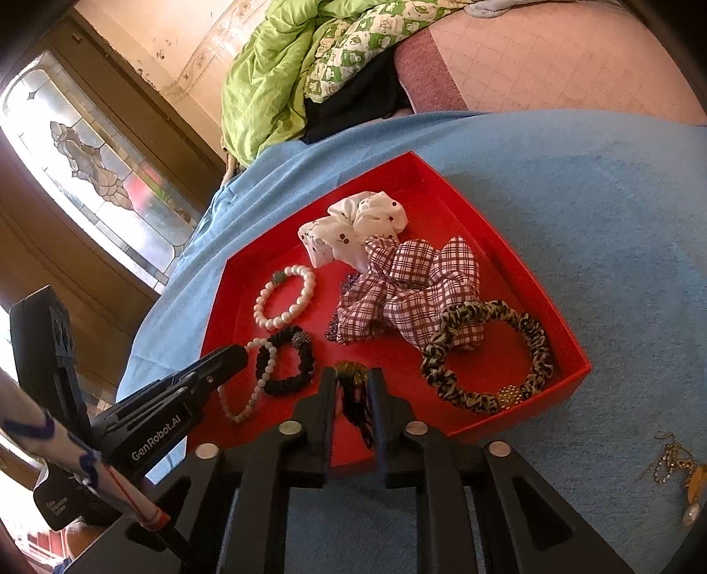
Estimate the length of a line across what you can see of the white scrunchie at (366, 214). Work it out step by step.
Real span ~ 8.4 cm
Opposite edges: (312, 264), (399, 203)
Apparent span = sqrt((399 - 312)**2 + (264 - 203)**2) = 106 px
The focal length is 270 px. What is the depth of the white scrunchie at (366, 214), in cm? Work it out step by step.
Distance from the camera = focal length * real span / apparent span = 270 * 8.4 / 106 = 21.4 cm
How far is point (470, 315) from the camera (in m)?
0.109
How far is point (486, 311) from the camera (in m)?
0.110
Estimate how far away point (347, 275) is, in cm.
21.2
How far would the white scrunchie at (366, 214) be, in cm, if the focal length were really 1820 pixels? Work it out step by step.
Distance from the camera = focal length * real span / apparent span = 1820 * 8.4 / 106 = 144.2 cm
